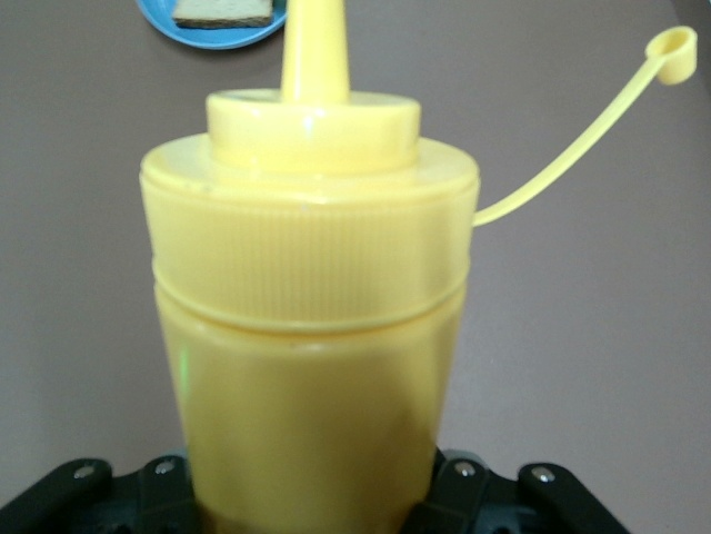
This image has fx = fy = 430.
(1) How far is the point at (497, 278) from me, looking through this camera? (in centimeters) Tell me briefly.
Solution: In this image, the depth of the point at (497, 278) is roughly 41.8 centimeters.
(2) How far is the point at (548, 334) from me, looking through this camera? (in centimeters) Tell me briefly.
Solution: In this image, the depth of the point at (548, 334) is roughly 40.8 centimeters.
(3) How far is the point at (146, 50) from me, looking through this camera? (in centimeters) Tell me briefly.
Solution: In this image, the depth of the point at (146, 50) is roughly 47.7 centimeters.
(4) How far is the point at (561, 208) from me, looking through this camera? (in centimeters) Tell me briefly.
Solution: In this image, the depth of the point at (561, 208) is roughly 42.7 centimeters.
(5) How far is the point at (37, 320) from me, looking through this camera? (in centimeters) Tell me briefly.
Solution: In this image, the depth of the point at (37, 320) is roughly 43.4 centimeters.
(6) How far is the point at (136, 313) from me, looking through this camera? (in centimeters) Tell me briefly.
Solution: In this image, the depth of the point at (136, 313) is roughly 43.0 centimeters.
